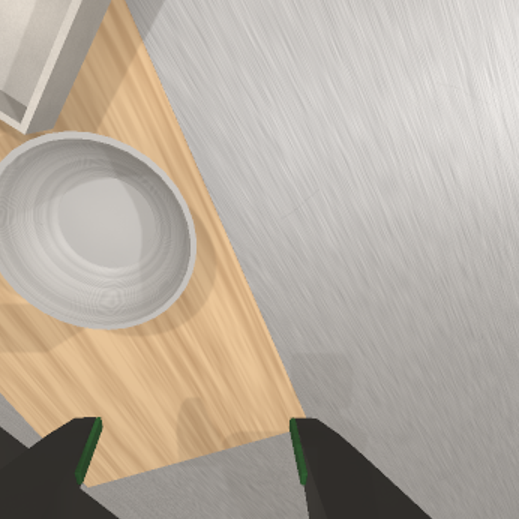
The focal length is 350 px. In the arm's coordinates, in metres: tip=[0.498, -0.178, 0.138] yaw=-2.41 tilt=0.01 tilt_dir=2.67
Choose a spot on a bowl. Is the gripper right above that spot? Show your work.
Bowl: at (89, 230)
Going straight down, the gripper lands at: (206, 287)
Error right in the picture: about -0.067 m
Error up in the picture: about 0.040 m
Picture right, in the arm's axes = (cos(yaw), sin(yaw)) = (cos(-2.41), sin(-2.41)) = (-0.744, -0.668)
Picture up, in the arm's axes = (-sin(yaw), cos(yaw)) = (0.668, -0.744)
Move = error right * picture right + error up * picture up = -0.067 * (-0.744, -0.668) + 0.040 * (0.668, -0.744) = (0.077, 0.015) m
New position = tip + move = (0.498, -0.178) + (0.077, 0.015) = (0.575, -0.163) m
Distance to move = sqrt(0.077^2 + 0.015^2) = 0.078 m
Lined up (within 0.02 m)? 0.078 >= 0.02, so no
